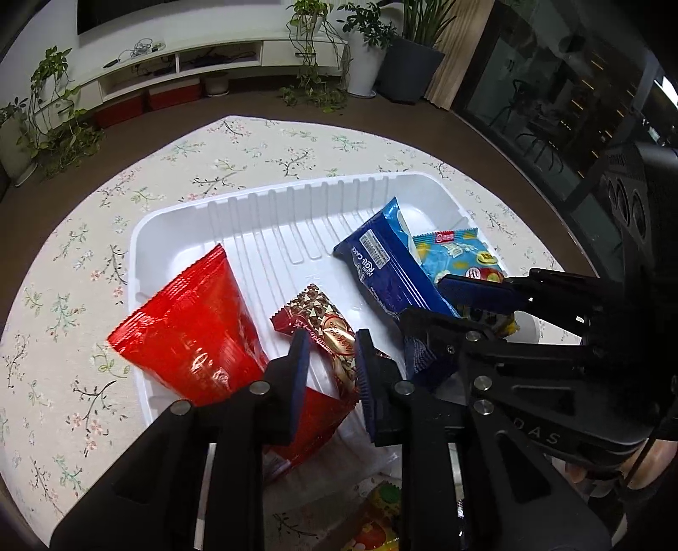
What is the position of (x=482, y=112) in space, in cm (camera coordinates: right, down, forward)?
(160.1, -168.3, 202.1)

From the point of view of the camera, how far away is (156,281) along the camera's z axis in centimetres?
15.6

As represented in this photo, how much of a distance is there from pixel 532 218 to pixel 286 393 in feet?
6.55

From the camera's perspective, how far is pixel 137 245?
0.485ft

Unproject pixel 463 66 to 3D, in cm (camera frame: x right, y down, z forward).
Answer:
(119.4, -184.9, 156.0)

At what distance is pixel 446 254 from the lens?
0.19 meters

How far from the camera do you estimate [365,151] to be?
319 millimetres

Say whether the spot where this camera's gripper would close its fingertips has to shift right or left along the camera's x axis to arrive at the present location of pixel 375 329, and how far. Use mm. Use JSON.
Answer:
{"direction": "right", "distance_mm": 33}

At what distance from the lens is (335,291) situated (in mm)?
195

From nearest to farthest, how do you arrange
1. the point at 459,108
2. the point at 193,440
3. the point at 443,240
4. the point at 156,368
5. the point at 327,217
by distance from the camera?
the point at 193,440, the point at 156,368, the point at 443,240, the point at 327,217, the point at 459,108

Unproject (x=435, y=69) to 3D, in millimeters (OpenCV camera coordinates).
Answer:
(875, -1687, 1554)

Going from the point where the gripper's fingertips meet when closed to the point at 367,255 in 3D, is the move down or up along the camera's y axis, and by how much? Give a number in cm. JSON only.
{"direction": "up", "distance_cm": 4.7}

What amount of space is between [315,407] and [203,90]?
81.00 inches

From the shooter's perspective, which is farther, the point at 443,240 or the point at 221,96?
the point at 221,96

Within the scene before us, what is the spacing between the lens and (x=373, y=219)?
0.574 feet

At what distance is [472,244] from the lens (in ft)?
0.64

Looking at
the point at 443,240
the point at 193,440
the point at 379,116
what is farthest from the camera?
the point at 379,116

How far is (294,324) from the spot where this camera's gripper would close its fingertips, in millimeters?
37

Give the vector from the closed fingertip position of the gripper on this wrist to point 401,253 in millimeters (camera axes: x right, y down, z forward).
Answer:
(45, -47, 31)

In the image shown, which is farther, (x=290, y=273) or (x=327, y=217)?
(x=327, y=217)

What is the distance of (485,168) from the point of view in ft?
5.21

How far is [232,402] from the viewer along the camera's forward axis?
0.224 feet

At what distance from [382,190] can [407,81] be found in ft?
6.82

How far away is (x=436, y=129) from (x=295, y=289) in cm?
211.2

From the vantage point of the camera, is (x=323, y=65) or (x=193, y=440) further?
(x=323, y=65)

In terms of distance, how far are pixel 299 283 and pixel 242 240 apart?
61mm

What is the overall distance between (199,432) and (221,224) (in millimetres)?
166
